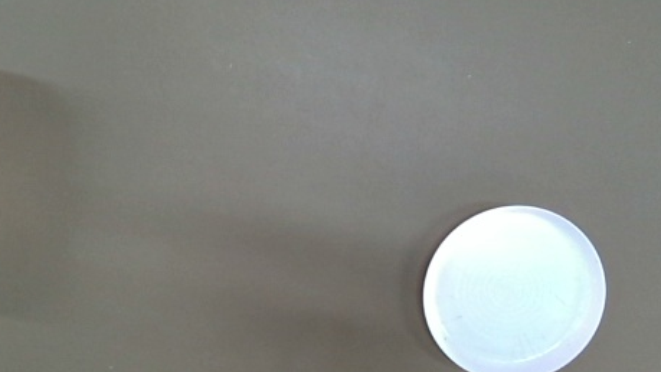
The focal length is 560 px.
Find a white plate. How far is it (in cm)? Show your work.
Position in the image: (514, 286)
Opposite edges: (424, 294), (605, 294)
Size in pixels = 605 - 424 = 181 px
Physical size ≈ 18.9 cm
Distance from the camera = focal length × physical size / size in pixels = 560 × 18.9 / 181 = 58.5 cm
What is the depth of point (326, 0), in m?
0.557
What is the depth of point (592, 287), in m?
0.579
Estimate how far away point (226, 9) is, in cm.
56.1
